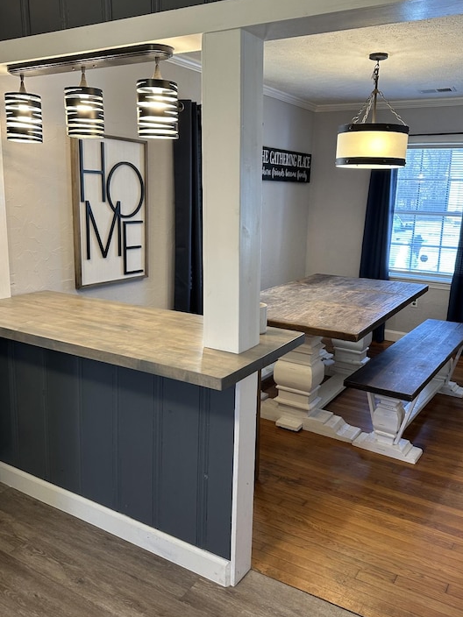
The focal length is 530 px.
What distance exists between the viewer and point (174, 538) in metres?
2.16

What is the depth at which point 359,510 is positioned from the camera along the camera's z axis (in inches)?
102

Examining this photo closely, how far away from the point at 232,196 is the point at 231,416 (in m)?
0.78

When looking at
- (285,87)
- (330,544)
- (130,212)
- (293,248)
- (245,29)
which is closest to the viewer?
(245,29)

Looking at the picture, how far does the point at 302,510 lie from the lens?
2562 millimetres

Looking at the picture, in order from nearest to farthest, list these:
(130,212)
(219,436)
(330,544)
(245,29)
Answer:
(245,29) < (219,436) < (330,544) < (130,212)

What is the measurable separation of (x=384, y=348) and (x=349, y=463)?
246cm

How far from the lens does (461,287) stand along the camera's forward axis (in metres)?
5.04

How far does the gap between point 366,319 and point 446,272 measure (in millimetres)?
2495

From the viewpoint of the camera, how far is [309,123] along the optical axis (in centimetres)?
565

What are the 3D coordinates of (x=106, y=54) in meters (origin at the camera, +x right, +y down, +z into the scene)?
(-0.45, -0.91, 1.90)

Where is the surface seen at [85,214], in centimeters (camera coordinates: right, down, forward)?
(-81, -52, 296)

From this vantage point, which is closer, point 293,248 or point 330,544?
point 330,544

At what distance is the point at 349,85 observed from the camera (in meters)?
4.49

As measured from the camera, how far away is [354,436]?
3.30 metres

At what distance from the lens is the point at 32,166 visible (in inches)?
104

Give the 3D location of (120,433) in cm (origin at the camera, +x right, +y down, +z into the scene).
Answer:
(-46, 52, 224)

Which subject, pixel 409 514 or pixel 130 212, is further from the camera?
pixel 130 212

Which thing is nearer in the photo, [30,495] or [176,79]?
[30,495]

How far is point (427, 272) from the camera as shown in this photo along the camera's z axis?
5.37 m

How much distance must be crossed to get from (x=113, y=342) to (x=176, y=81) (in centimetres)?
230

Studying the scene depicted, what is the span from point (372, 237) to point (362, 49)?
243 centimetres

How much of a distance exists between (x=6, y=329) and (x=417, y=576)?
1.90 metres
